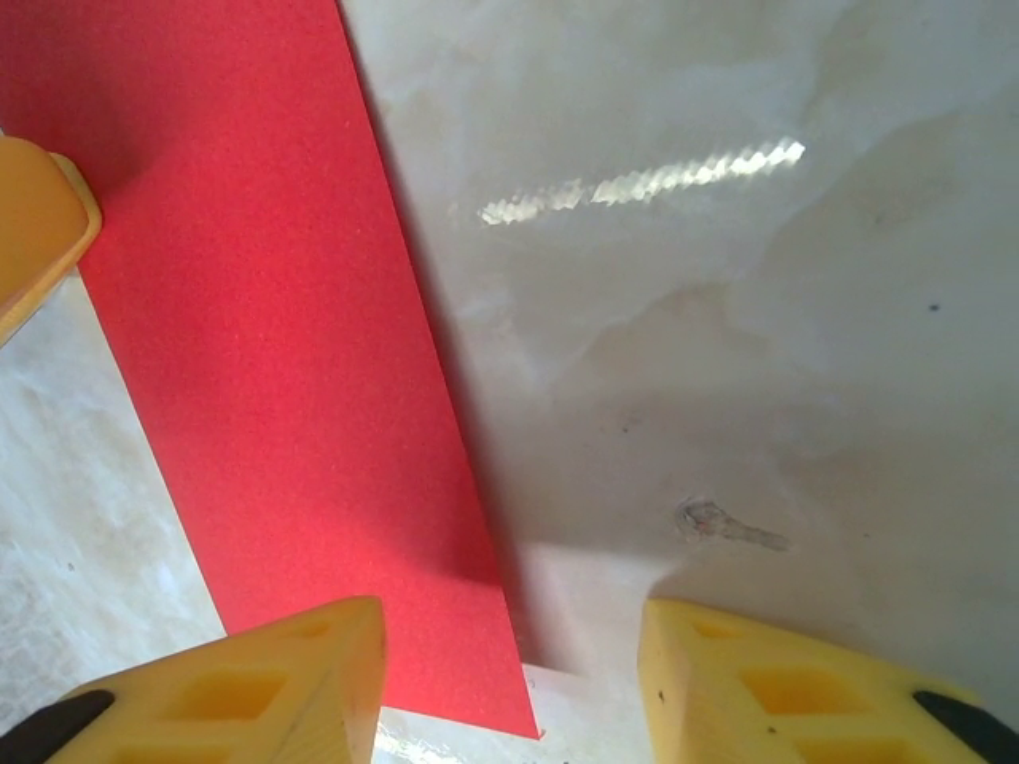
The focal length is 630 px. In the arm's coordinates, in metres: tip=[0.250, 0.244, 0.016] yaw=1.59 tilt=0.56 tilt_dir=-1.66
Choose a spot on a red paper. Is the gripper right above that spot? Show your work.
Red paper: pixel (249, 277)
Going straight down, the gripper lands at: (541, 592)
Offset right in the picture ~ -0.056 m
Offset up in the picture ~ 0.045 m
Picture right, in the arm's axes = (cos(yaw), sin(yaw)) = (cos(1.59), sin(1.59)) = (-0.019, 1.000)
Picture up, in the arm's axes = (-sin(yaw), cos(yaw)) = (-1.000, -0.019)
Move = offset right * picture right + offset up * picture up = -0.056 * (-0.019, 1.000) + 0.045 * (-1.000, -0.019) = (-0.044, -0.057) m
Target = tip + move = (0.250, 0.244) + (-0.044, -0.057) = (0.206, 0.187) m
Distance to move = sqrt((-0.044)**2 + (-0.057)**2) = 0.072 m
Lined up (within 0.02 m)? 0.072 >= 0.02, so no
